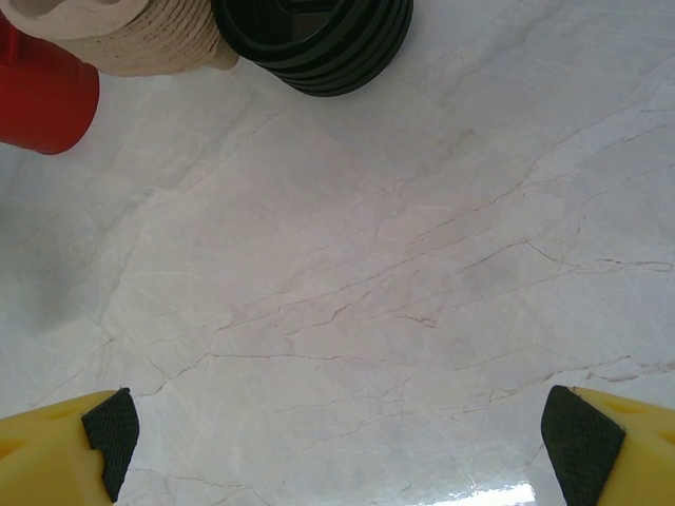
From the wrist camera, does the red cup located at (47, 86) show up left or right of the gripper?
Going by the photo, left.
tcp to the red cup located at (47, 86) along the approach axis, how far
Approx. 23.1 cm.
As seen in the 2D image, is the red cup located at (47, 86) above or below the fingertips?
The red cup located at (47, 86) appears above the fingertips in the 2D image.
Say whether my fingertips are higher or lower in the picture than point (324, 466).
In the picture, the fingertips appear higher than point (324, 466).
